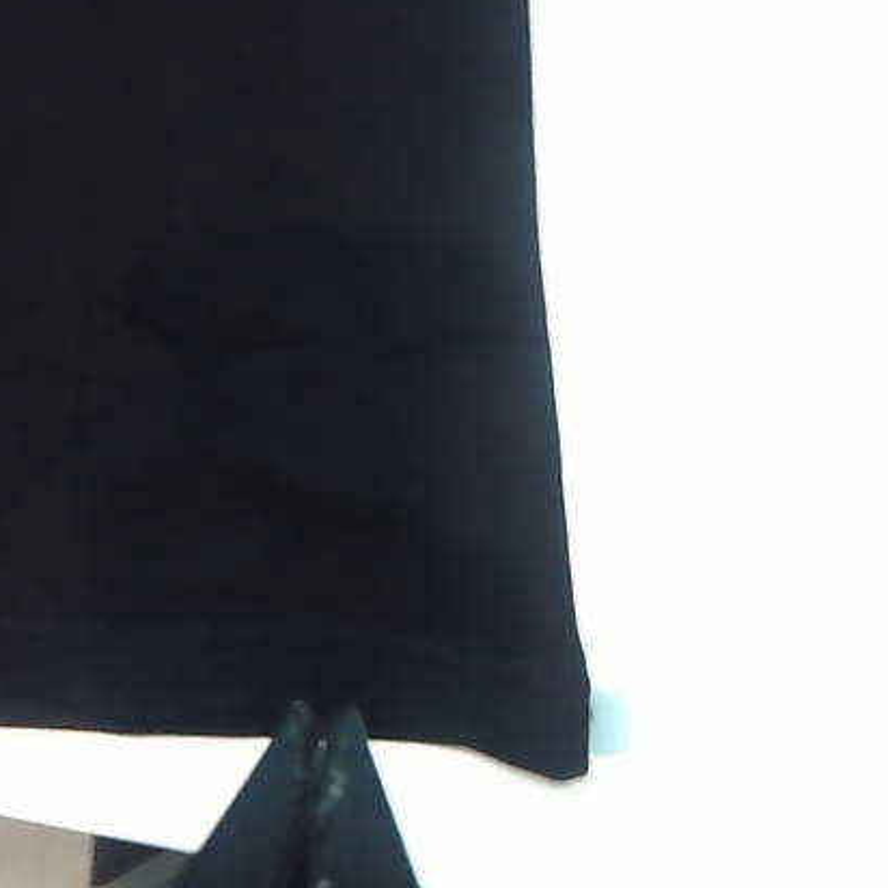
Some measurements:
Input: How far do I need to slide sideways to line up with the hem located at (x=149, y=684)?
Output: Left: 54 mm.
